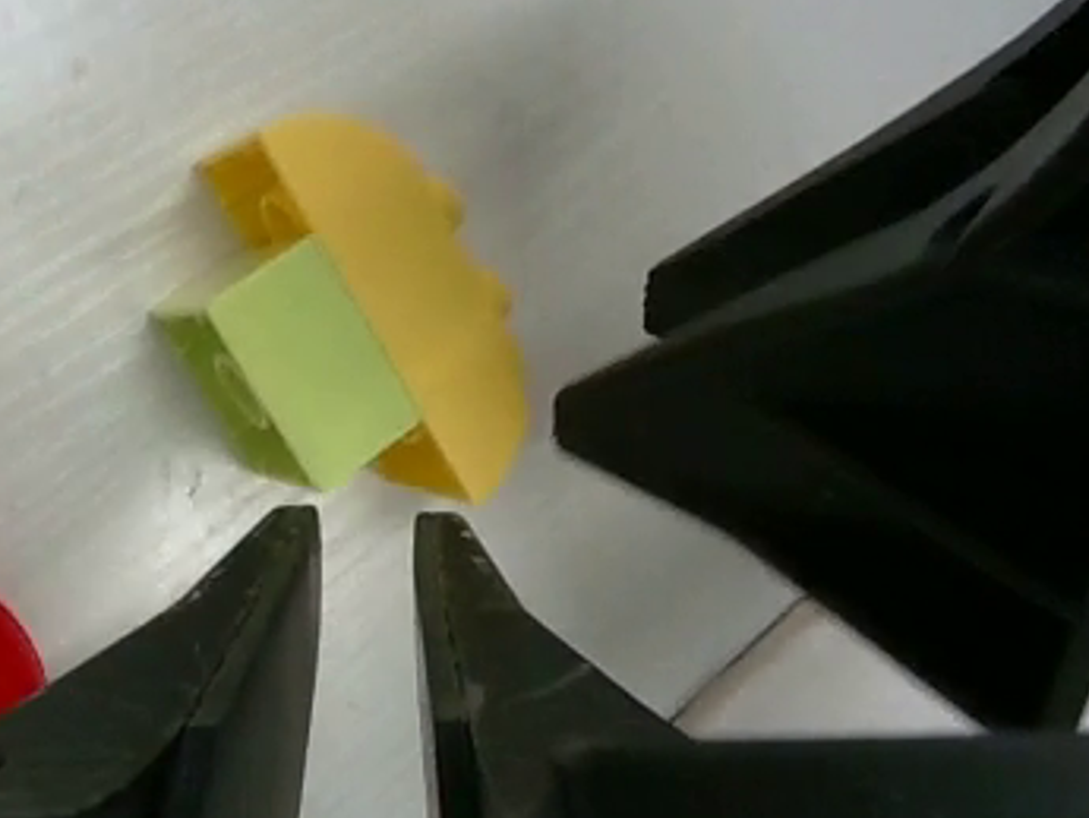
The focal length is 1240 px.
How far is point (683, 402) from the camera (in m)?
0.166
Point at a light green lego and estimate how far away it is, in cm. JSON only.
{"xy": [279, 345], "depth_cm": 17.6}
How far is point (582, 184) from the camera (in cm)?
23.4
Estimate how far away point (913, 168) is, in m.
0.170
